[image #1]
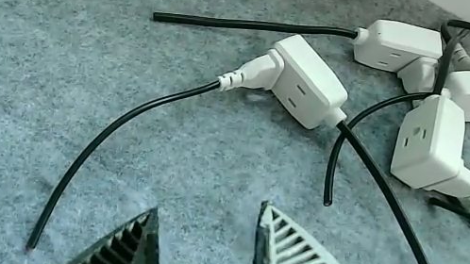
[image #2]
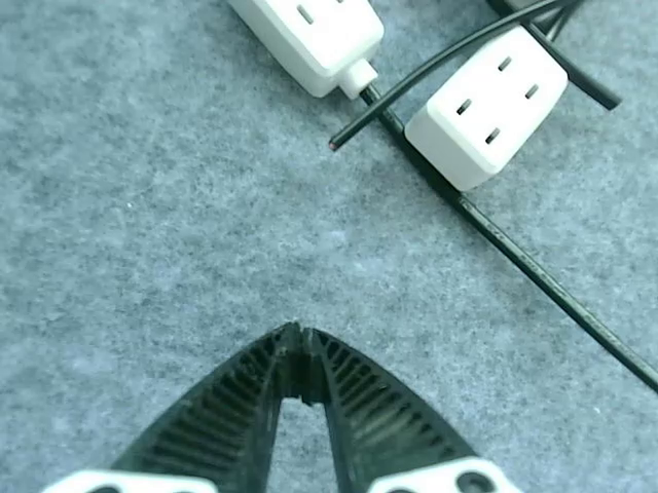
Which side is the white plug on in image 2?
Right
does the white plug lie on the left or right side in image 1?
Right
